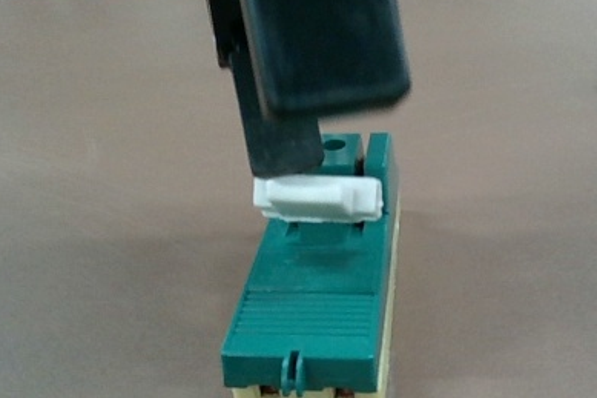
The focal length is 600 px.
The white lever located at 316,192 measures 14 millimeters across.
Tip to tip, the white lever located at 316,192 measures about 41 millimeters.
Seen from the camera, the load switch located at 310,314 lies at a depth of 174 millimeters.
